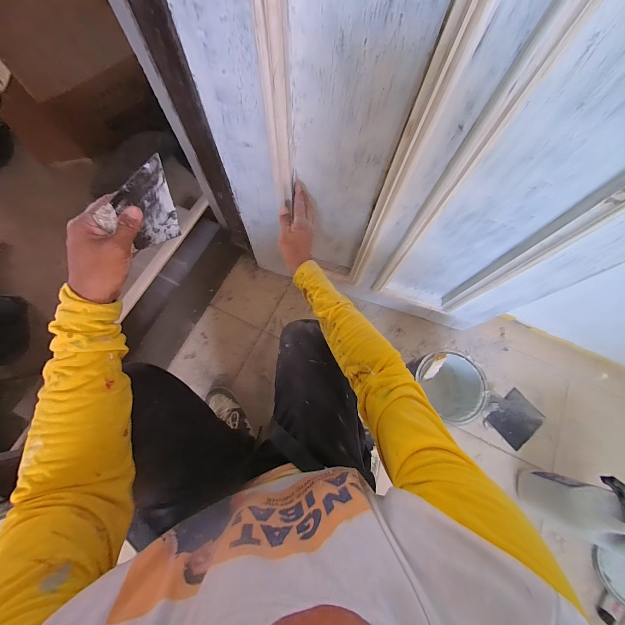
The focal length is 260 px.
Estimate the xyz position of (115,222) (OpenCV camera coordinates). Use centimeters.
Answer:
(-23.9, -11.0, 32.2)

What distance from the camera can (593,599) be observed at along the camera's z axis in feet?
2.166

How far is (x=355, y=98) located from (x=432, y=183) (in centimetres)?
15.5

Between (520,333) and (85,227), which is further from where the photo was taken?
(520,333)

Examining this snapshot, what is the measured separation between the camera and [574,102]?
273 mm

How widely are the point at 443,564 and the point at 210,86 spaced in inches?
21.78

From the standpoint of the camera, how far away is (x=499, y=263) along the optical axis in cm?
50.4

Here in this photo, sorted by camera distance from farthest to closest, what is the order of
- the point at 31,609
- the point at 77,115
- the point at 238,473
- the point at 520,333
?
the point at 77,115 > the point at 520,333 > the point at 238,473 > the point at 31,609

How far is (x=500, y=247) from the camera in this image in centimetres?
48.7

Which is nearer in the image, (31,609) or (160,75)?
(31,609)

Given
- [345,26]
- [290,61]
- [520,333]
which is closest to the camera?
[345,26]

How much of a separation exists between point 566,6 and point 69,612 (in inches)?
22.00

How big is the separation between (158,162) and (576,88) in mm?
456

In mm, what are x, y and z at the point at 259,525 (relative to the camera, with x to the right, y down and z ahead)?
(-49, 195, 243)

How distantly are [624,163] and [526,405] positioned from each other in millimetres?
725

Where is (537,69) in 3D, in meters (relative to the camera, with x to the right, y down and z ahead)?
(0.200, -0.216, 0.236)

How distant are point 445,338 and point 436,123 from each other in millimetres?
667

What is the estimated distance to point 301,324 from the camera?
0.544 meters

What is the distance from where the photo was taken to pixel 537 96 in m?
0.279

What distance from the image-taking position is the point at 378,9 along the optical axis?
25.6 cm

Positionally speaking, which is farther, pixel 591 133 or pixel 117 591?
pixel 591 133

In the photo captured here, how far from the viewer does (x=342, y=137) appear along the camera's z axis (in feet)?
1.274

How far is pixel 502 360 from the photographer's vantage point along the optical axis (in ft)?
2.686
